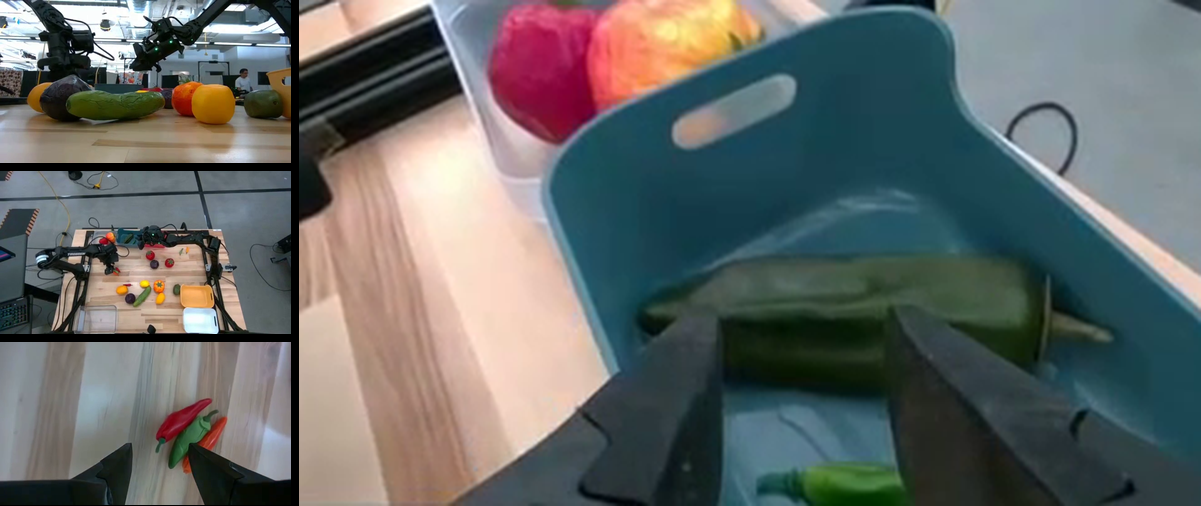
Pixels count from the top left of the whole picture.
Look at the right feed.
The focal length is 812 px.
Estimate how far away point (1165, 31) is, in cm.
162.8
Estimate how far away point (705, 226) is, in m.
0.306
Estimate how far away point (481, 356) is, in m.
0.311
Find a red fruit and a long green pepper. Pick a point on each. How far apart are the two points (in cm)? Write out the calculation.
Red fruit: at (538, 70), depth ~ 33.8 cm
Long green pepper: at (847, 316), depth ~ 25.2 cm
Difference in the image plane ~ 14.8 cm
Depth difference = 33.8 - 25.2 = 8.6 cm
Straight-line distance = sqrt(difference in the image plane**2 + depth difference**2) = sqrt(14.8**2 + 8.6**2) = 17.1 cm
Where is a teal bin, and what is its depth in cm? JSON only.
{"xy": [1167, 375], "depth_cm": 21.9}
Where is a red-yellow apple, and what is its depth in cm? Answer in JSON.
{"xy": [665, 31], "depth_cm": 30.1}
